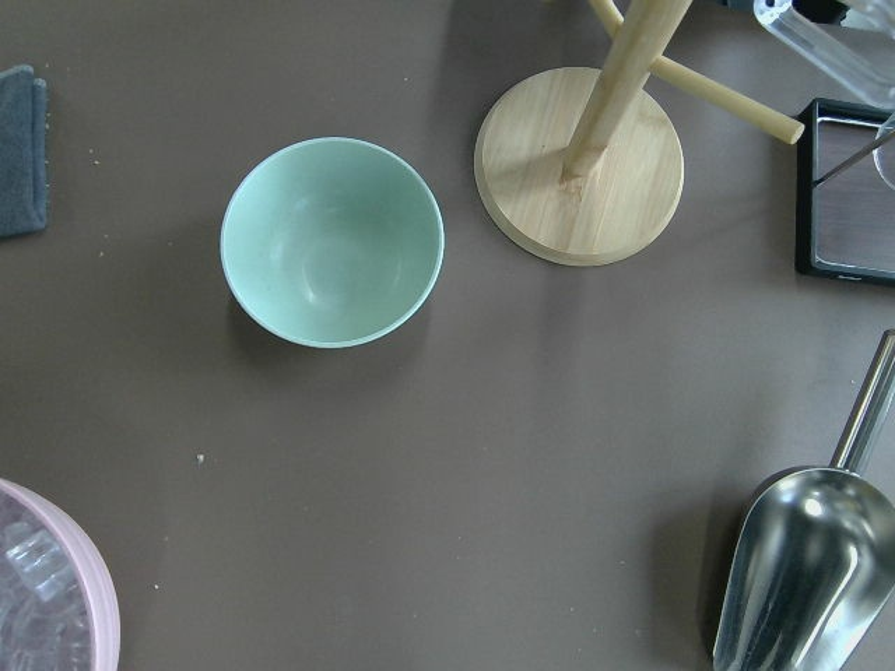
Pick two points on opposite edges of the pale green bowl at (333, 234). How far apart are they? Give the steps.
Real size ≈ 13.3 cm
Opposite edges: (221, 242), (442, 242)
Size in pixels = 442 - 221 = 221 px
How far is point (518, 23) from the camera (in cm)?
49.3
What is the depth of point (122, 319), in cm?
43.3
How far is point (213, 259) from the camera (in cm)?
44.4
